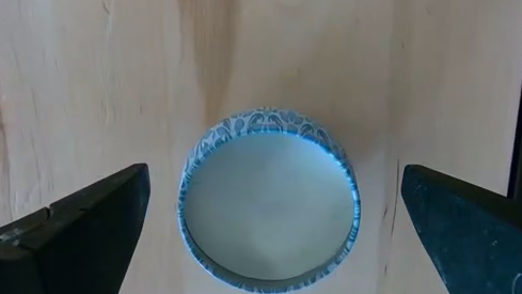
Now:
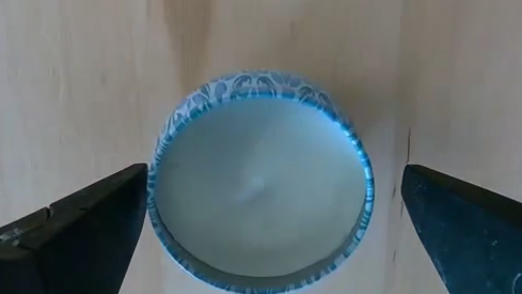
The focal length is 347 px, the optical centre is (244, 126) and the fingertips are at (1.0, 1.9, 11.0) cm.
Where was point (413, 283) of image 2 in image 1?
[403, 293]
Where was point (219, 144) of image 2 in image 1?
[236, 168]
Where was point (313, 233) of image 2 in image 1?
[310, 242]
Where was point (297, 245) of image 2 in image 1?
[296, 250]
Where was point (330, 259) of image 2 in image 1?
[324, 266]
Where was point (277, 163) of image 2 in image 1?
[282, 184]
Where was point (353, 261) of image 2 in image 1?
[346, 269]
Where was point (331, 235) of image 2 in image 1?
[326, 247]
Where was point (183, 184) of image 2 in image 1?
[206, 198]
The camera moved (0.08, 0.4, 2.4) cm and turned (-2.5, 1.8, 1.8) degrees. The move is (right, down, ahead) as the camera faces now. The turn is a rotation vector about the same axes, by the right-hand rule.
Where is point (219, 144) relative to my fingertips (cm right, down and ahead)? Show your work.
Same point in image 1: (236, 168)
Lens distortion: small
With the camera's turn undone = (236, 168) rotated by (2.5, -1.8, -1.8) degrees = (226, 153)
Shift in y = 153 - 144 = 9 px, too small to triangulate
Estimated depth ≈ 9.2 cm
Right of the camera = (x - centre x) · depth / focal length = (219 - 244) · 9.2 / 347 = -0.7 cm
Down from the camera = (y - centre y) · depth / focal length = (144 - 126) · 9.2 / 347 = 0.5 cm
Offset = (right, down, depth) - fingertips = (-0.7, 0.5, 9.2) - (1.0, 1.9, 11.0) = (-1.7, -1.4, -1.8) cm
Between the fingers? no
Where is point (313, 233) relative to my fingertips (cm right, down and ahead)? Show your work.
Same point in image 1: (310, 242)
Lens distortion: small
With the camera's turn undone = (310, 242) rotated by (2.5, -1.8, -1.8) degrees = (301, 223)
Shift in x = 301 - 313 = -12 px
Pixels from centre = 301 - 244 = 57 px
Depth = (focal length · move right - pixels from centre · move ahead) / shift = (347 · 0.08 - 57 · 2.4) / (-12) = (27.76 - 136.8) / (-12) = -109.04 / (-12) = 9.1 cm
Right of the camera = (x - centre x) · depth / focal length = (313 - 244) · 9.1 / 347 = 1.8 cm
Down from the camera = (y - centre y) · depth / focal length = (233 - 126) · 9.1 / 347 = 2.8 cm
Offset = (right, down, depth) - fingertips = (1.8, 2.8, 9.1) - (1.0, 1.9, 11.0) = (0.8, 0.9, -1.9) cm
Between the fingers? yes
